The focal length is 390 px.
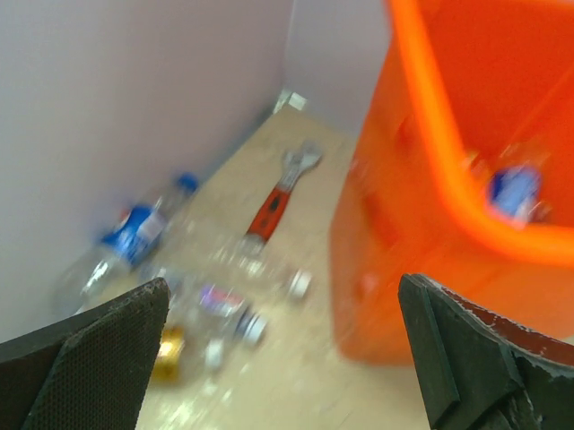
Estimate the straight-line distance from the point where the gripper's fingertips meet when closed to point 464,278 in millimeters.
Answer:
153

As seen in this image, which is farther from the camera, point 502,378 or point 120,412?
point 120,412

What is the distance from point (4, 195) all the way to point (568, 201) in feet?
1.912

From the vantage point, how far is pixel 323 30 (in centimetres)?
65.2

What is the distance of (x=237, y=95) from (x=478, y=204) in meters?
0.513

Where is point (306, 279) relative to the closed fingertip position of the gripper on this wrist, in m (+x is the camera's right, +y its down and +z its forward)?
(0.027, 0.069, 0.414)

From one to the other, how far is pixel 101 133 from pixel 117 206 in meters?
0.118

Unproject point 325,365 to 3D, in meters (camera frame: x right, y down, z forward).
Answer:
(0.051, 0.199, 0.502)

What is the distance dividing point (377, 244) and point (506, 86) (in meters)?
0.256

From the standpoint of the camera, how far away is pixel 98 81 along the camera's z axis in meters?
0.374

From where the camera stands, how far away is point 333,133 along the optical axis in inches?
29.25

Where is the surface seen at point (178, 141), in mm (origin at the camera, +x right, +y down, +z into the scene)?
(-150, -103, 548)

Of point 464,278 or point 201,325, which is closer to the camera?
point 464,278

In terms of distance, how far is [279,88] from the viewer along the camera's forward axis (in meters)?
0.771

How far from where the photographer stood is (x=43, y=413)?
0.076m

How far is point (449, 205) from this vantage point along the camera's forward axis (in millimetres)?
195

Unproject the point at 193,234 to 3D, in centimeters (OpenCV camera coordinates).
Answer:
(-13.7, 2.8, 57.7)

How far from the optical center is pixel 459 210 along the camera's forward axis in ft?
0.626

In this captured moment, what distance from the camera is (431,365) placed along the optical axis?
0.113m

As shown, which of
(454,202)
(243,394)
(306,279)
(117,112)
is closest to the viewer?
(454,202)

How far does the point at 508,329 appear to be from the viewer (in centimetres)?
8.7

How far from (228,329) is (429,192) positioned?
0.353 metres

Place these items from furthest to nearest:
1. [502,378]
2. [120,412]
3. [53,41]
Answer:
[53,41], [120,412], [502,378]

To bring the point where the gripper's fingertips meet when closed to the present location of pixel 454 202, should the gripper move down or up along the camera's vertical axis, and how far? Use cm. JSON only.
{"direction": "up", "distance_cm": 3.2}

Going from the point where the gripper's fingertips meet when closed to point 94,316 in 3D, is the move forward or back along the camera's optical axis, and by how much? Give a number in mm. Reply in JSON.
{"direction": "back", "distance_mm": 47}

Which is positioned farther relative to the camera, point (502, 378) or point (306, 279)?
point (306, 279)

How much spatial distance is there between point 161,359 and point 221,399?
0.318 feet
